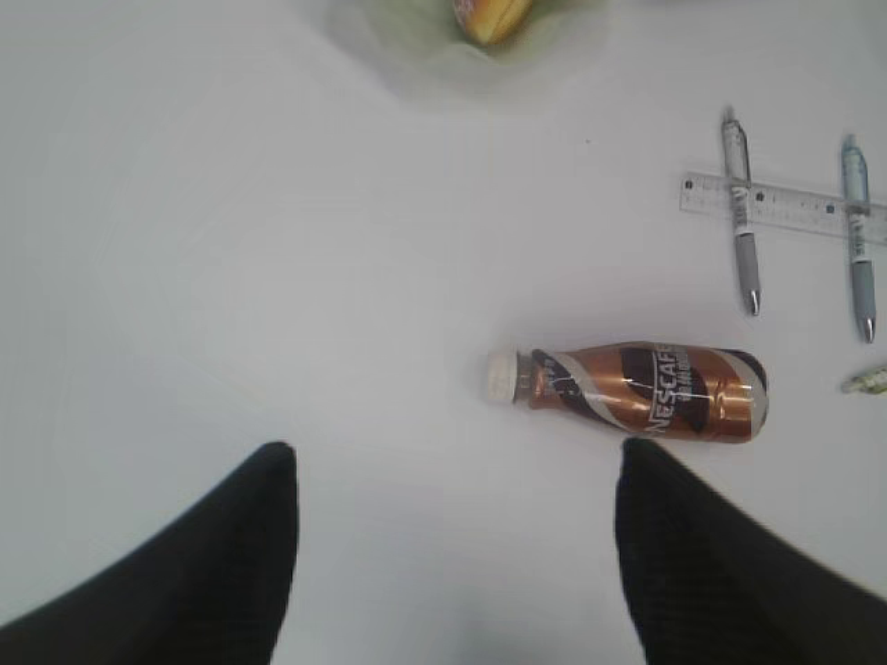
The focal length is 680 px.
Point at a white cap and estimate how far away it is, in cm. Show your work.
Pixel: (501, 360)
Edges: (501, 401), (503, 351)
Size in the image = sqrt((503 - 501)^2 + (401 - 351)^2) = 50 px
True size ≈ 3.0 cm
Distance from the camera = focal length * true size / size in the image = 680 * 3.0 / 50 = 40.8 cm
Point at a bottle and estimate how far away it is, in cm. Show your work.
Pixel: (670, 391)
Edges: (489, 377), (766, 398)
Size in the image = sqrt((766 - 489)^2 + (398 - 377)^2) = 278 px
True size ≈ 16.1 cm
Distance from the camera = focal length * true size / size in the image = 680 * 16.1 / 278 = 39.4 cm
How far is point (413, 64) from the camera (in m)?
0.484
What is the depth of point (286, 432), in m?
0.433
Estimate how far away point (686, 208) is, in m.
0.474
